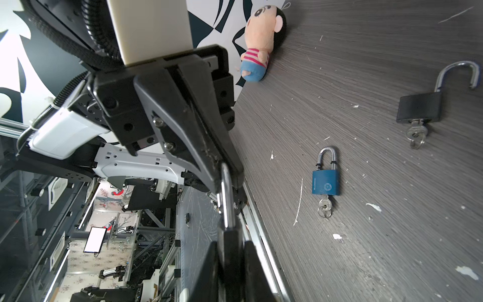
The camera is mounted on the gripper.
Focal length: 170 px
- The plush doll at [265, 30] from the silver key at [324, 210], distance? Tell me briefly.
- roughly 40.8 cm
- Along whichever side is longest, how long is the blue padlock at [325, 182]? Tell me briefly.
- Estimated 7.3 cm.
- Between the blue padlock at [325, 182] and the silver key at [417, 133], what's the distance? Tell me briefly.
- Around 11.0 cm, point to point.
